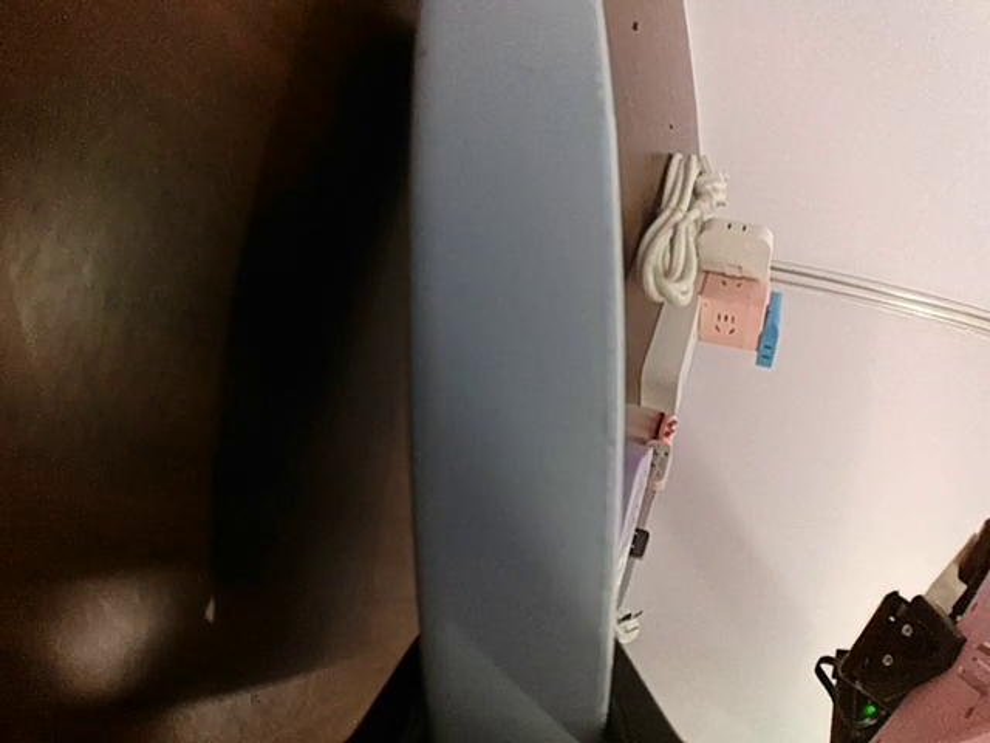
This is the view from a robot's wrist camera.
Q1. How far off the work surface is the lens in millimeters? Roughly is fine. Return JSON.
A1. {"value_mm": 64}

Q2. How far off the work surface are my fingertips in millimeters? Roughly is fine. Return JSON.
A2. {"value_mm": 39}

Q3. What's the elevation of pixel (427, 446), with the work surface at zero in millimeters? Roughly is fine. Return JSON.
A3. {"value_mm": 34}

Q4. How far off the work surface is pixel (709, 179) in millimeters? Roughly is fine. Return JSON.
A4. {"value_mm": 30}

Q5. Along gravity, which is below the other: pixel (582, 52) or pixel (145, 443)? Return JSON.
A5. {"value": "pixel (145, 443)"}

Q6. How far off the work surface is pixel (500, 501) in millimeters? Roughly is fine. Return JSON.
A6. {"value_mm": 43}

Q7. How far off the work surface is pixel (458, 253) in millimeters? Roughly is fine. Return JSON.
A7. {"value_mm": 34}

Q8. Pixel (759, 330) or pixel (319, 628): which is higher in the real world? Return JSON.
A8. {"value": "pixel (759, 330)"}

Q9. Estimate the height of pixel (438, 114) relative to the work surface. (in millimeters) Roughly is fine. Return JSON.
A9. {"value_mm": 28}

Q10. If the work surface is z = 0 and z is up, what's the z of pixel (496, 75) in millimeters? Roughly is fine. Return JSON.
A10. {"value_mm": 33}

